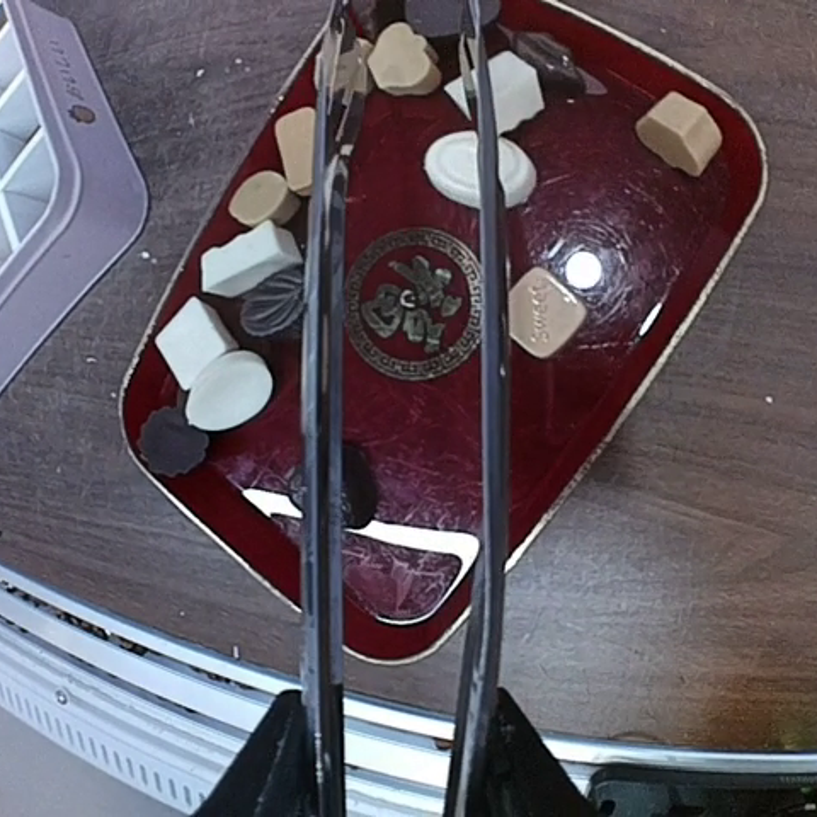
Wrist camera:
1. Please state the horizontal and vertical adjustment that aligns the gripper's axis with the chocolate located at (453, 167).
2.1 centimetres right; 8.6 centimetres up.
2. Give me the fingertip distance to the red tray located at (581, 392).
13.0 centimetres.
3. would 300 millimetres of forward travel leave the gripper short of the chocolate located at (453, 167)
No.
